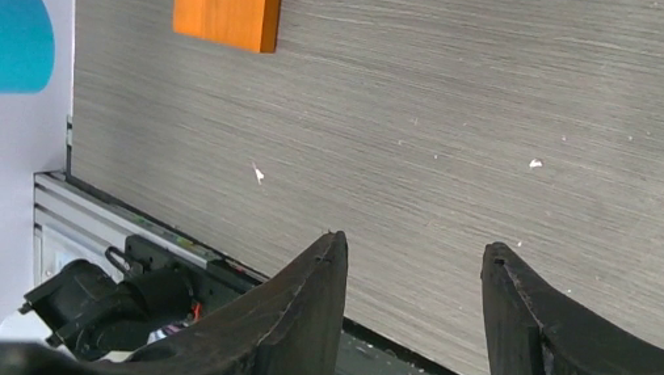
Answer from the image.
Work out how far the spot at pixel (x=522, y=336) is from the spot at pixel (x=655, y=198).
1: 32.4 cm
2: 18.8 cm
1
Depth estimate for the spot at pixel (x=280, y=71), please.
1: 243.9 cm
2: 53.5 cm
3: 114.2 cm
2
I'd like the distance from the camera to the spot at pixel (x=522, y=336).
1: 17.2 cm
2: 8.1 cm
2
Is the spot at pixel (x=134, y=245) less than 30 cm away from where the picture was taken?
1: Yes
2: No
2
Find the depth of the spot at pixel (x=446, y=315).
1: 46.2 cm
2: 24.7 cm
1
